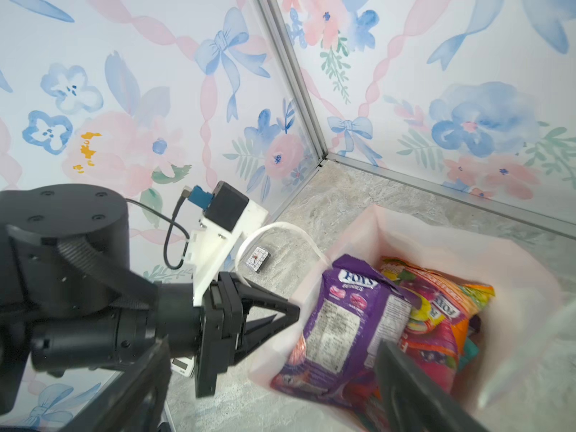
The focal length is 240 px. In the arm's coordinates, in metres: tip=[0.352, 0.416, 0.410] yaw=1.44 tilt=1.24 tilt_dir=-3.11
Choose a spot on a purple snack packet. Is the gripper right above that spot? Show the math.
Purple snack packet: pixel (361, 314)
Going straight down, the gripper lands at: (384, 425)
Gap right in the picture ≈ 0.023 m, ignoring height (the point only appears left of the landing spot because of the viewpoint)
Gap up in the picture ≈ 0.068 m
Picture right, in the arm's axes = (cos(yaw), sin(yaw)) = (cos(1.44), sin(1.44)) = (0.130, 0.991)
Picture up, in the arm's axes = (-sin(yaw), cos(yaw)) = (-0.991, 0.130)
Move = gap right · picture right + gap up · picture up = 0.023 · (0.130, 0.991) + 0.068 · (-0.991, 0.130) = (-0.064, 0.032) m
Target = tip + move = (0.352, 0.416) + (-0.064, 0.032) = (0.288, 0.448) m
Distance to move = √((-0.064)² + 0.032²) = 0.072 m
Lined up (within 0.02 m)? 0.072 ≥ 0.02, so no
